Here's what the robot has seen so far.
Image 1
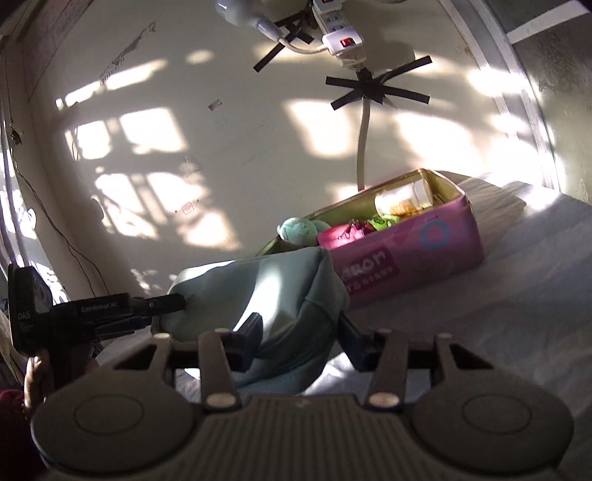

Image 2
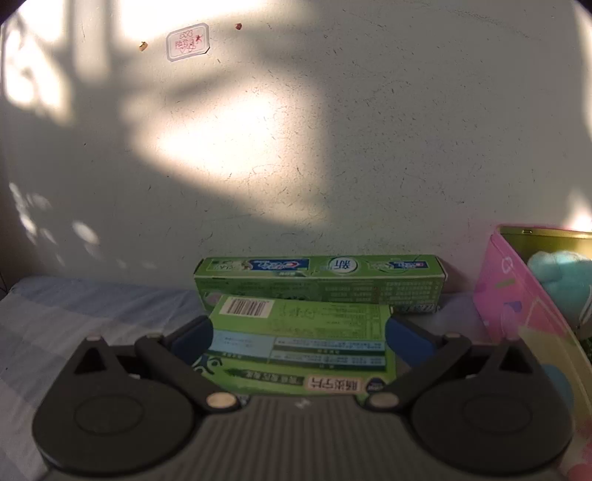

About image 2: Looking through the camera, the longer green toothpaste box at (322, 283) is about 20.0 cm away.
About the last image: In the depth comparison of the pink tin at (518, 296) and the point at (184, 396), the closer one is the point at (184, 396).
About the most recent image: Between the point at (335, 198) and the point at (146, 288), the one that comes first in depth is the point at (335, 198).
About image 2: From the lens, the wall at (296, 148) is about 17.8 cm away.
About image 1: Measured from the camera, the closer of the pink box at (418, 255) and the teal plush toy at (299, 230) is the pink box.
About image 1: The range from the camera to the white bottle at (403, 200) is 46.3 cm.
